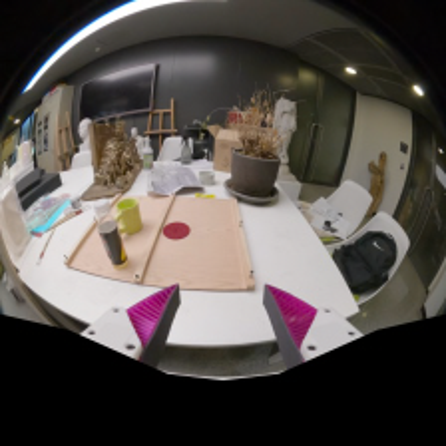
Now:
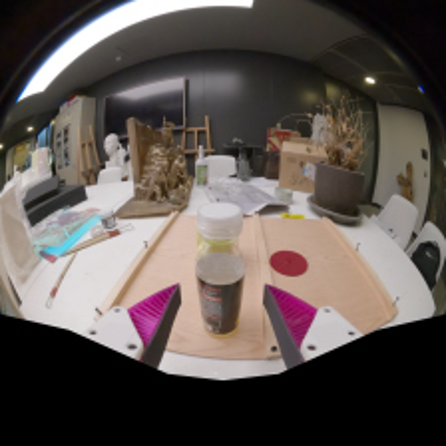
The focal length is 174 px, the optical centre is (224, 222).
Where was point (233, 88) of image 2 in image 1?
[203, 71]
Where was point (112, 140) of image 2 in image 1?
[86, 124]
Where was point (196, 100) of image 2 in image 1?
[165, 83]
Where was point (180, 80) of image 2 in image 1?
[151, 66]
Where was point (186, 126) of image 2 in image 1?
[152, 108]
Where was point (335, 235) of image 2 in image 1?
[232, 213]
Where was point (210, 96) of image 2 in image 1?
[177, 80]
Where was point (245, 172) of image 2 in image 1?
[187, 156]
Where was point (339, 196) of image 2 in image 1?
[246, 180]
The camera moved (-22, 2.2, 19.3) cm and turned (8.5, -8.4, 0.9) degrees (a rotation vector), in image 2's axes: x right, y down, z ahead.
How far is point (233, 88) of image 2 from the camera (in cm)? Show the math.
Match in image 1: (203, 71)
Lens distortion: too large to triangulate
Depth by eye ≈ 200.5 cm
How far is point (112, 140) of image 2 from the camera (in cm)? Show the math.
Match in image 1: (86, 124)
Lens distortion: too large to triangulate
Depth by eye ≈ 195.8 cm
